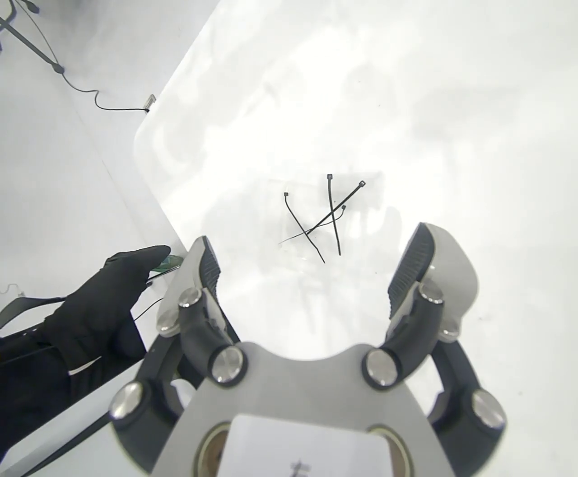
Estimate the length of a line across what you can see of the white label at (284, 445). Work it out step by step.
Real span ~ 3.4 cm
Edges: (225, 445), (388, 445)
Span in pixels = 388 - 225 = 163 px
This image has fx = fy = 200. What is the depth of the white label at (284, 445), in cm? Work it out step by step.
Distance = focal length * real span / span in pixels = 200 * 3.4 / 163 = 4.2 cm
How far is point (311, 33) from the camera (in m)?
0.215
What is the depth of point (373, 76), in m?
0.200
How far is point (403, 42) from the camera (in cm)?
18.9
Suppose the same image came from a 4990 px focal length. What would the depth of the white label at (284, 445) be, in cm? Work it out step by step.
Distance = focal length * real span / span in pixels = 4990 * 3.4 / 163 = 104.1 cm
